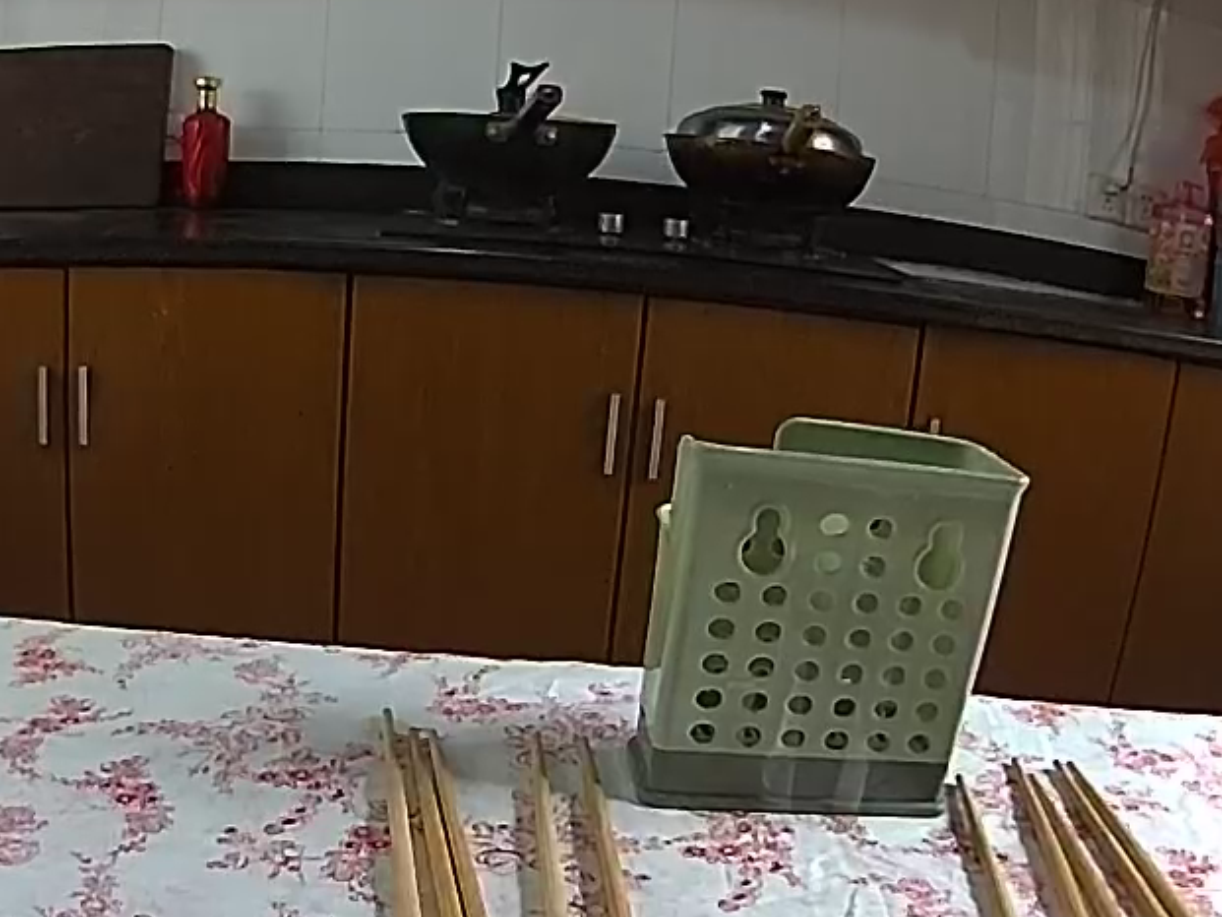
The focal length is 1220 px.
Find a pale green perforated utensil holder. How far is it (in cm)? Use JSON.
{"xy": [823, 569], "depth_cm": 42.1}
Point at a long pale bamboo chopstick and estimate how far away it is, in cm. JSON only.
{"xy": [593, 801], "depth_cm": 44.9}
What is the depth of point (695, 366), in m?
1.51
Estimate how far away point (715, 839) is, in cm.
43.9
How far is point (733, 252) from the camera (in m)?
1.59
